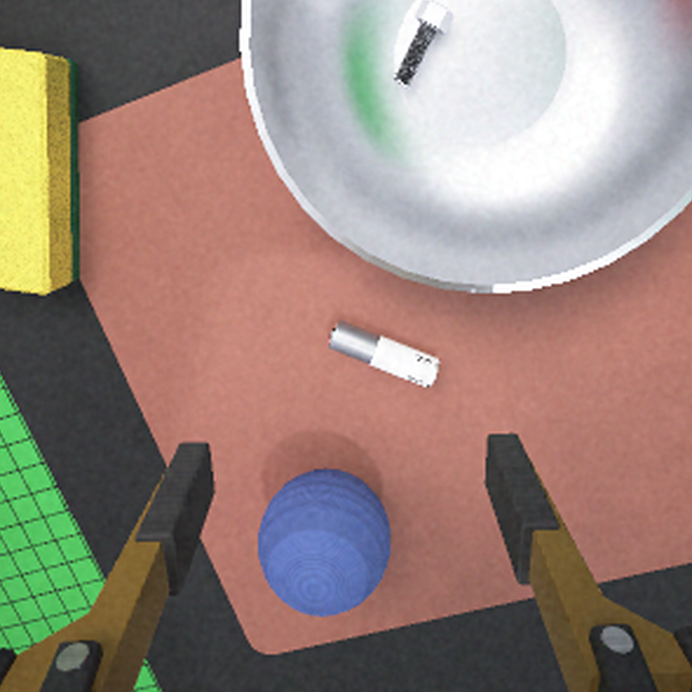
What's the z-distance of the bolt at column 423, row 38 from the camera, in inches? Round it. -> Approximately 8 in.
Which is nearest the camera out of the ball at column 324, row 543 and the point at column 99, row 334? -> That's the ball at column 324, row 543.
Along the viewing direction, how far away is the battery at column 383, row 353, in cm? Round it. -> 26 cm, roughly.
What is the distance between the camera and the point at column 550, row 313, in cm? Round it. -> About 26 cm.
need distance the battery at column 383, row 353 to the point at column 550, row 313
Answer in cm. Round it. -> My estimate is 8 cm.
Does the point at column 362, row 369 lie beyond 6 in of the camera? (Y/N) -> Y
